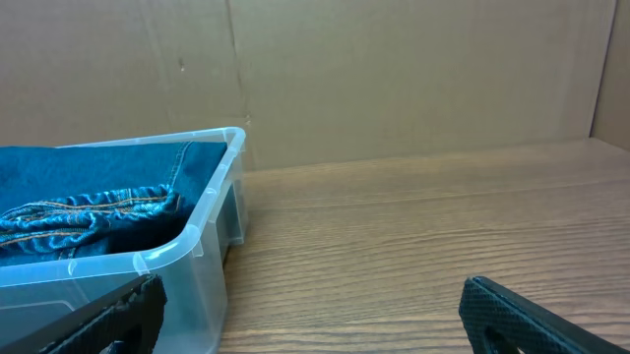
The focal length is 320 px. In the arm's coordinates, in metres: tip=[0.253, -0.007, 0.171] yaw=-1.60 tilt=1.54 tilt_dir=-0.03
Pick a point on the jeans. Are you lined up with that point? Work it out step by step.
Jeans: pixel (96, 201)
Spot straight below the gripper: below the picture
Error right in the picture ≈ -0.192 m
Error up in the picture ≈ 0.162 m
Picture right, in the arm's axes = (cos(yaw), sin(yaw)) = (cos(-1.60), sin(-1.60)) = (-0.029, -1.000)
Picture up, in the arm's axes = (-sin(yaw), cos(yaw)) = (1.000, -0.029)
Move = error right × picture right + error up × picture up = -0.192 × (-0.029, -1.000) + 0.162 × (1.000, -0.029) = (0.168, 0.187) m
New position = tip + move = (0.253, -0.007) + (0.168, 0.187) = (0.421, 0.180) m
Length of the move = √(0.168² + 0.187²) = 0.251 m
Lined up (within 0.02 m)? 0.251 ≥ 0.02, so no
